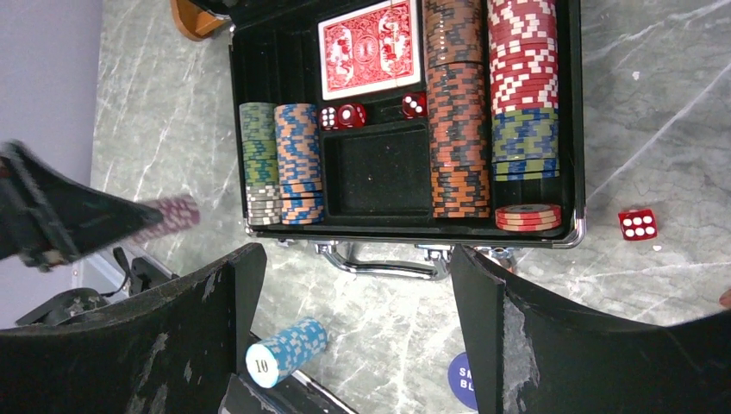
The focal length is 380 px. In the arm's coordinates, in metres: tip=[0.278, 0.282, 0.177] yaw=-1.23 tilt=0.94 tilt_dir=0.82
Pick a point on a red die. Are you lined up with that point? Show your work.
Red die: at (638, 224)
Where the gripper would land if lowered vertically: (462, 221)
Offset right in the picture: about 0.100 m
Offset up in the picture: about 0.002 m
Picture right, in the arm's axes = (cos(yaw), sin(yaw)) = (cos(-1.23), sin(-1.23)) = (0.334, -0.942)
Picture up, in the arm's axes = (-sin(yaw), cos(yaw)) = (0.942, 0.334)
Move = offset right * picture right + offset up * picture up = 0.100 * (0.334, -0.942) + 0.002 * (0.942, 0.334) = (0.035, -0.094) m
New position = tip + move = (0.278, 0.282) + (0.035, -0.094) = (0.313, 0.188) m
Length of the move = sqrt(0.035^2 + (-0.094)^2) = 0.100 m
Lined up (within 0.02 m)? 0.100 >= 0.02, so no
